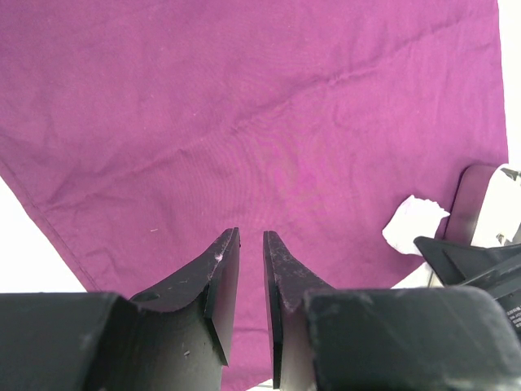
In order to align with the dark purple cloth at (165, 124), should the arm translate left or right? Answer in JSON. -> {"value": "left"}
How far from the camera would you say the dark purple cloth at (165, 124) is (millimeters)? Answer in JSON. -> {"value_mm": 288}
